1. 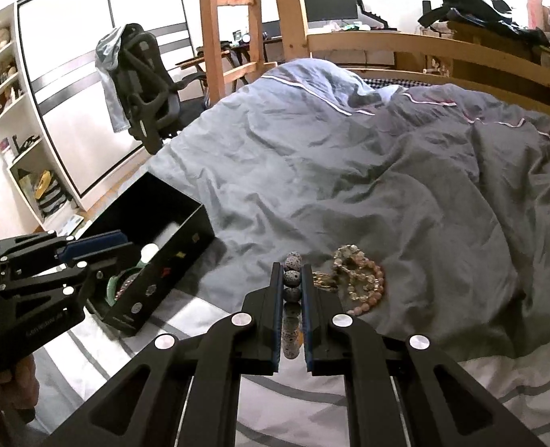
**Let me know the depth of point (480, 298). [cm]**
15.3 centimeters.

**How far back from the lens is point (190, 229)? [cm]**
26.9 centimeters.

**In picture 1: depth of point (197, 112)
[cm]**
144.0 centimeters.

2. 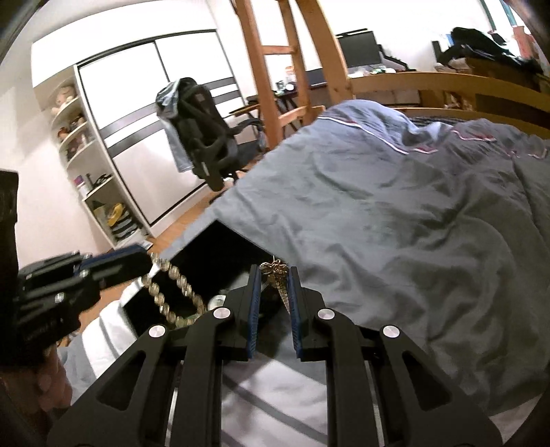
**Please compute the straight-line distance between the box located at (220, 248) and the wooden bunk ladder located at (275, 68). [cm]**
237.7 centimeters.

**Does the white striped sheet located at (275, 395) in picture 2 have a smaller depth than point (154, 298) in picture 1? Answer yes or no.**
Yes.

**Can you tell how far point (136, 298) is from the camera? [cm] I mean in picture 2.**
20.3 centimeters.

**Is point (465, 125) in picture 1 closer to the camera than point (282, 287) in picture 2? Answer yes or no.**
No.

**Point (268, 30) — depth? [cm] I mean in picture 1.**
149.9 centimeters.

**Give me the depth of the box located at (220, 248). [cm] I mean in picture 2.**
27.7 centimeters.

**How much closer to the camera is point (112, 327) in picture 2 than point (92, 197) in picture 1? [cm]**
142.6 centimeters.

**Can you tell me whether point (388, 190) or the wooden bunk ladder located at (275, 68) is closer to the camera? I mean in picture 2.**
Point (388, 190).

